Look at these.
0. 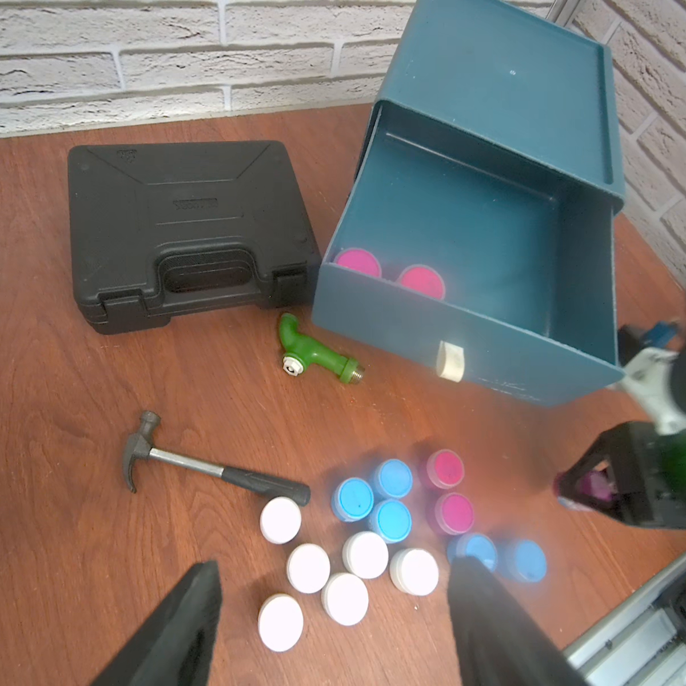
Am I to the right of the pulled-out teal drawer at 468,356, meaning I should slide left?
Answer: No
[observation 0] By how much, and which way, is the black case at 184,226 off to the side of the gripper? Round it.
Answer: Left: 0.15 m
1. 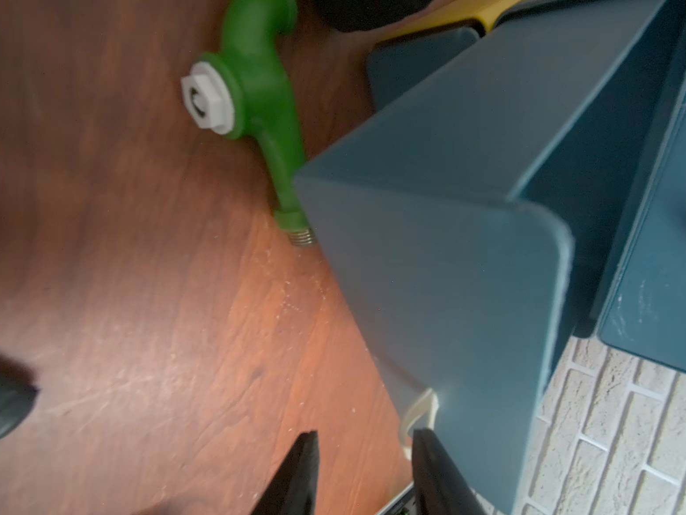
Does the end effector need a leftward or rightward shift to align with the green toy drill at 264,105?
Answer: Left
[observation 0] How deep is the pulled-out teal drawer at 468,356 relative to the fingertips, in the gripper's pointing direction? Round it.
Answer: Roughly 0.15 m
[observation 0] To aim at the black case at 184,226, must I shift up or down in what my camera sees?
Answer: Up
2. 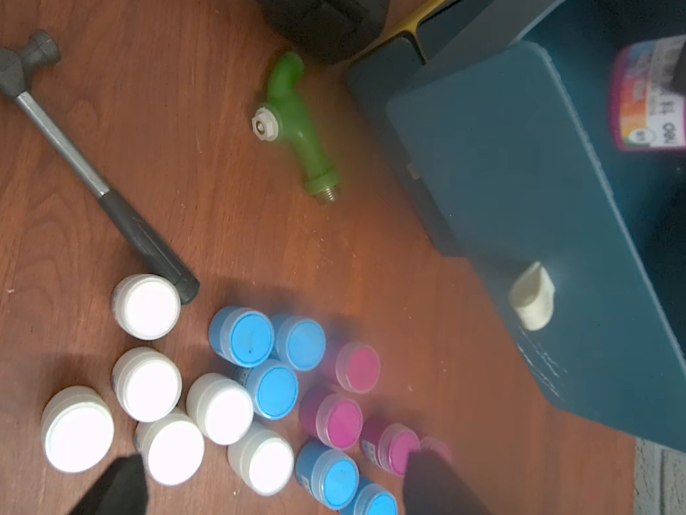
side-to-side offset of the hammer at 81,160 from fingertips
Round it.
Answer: Left: 0.11 m
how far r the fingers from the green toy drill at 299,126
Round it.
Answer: Roughly 0.25 m
